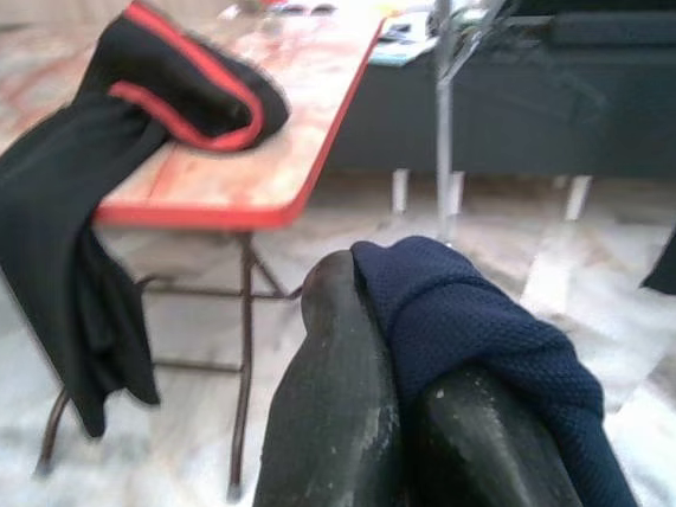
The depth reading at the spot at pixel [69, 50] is 32.5 inches.
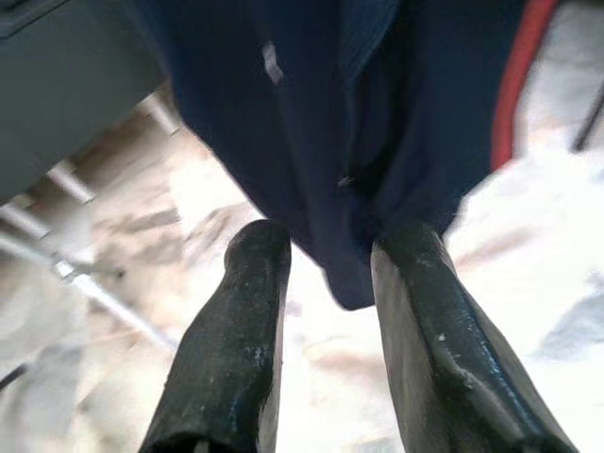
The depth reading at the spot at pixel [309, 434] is 27.8 inches.
